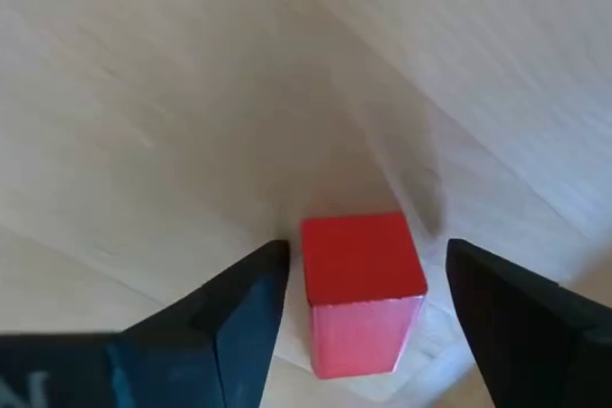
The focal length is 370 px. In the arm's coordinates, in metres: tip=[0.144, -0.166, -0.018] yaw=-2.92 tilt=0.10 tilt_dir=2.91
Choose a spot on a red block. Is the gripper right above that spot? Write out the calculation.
Red block: at (363, 270)
Where the gripper would land: (362, 265)
Gap right in the picture ≈ -0.003 m
Gap up in the picture ≈ 0.009 m
Picture right, in the arm's axes = (cos(yaw), sin(yaw)) = (cos(-2.92), sin(-2.92)) = (-0.976, -0.220)
Picture up, in the arm's axes = (-sin(yaw), cos(yaw)) = (0.220, -0.976)
Move = gap right × picture right + gap up × picture up = -0.003 × (-0.976, -0.220) + 0.009 × (0.220, -0.976) = (0.005, -0.008) m
Goal = tip + move = (0.144, -0.166) + (0.005, -0.008) = (0.149, -0.174) m
Distance to move = √(0.005² + (-0.008)²) = 0.009 m
Lined up (within 0.02 m)? 0.009 < 0.02, so yes
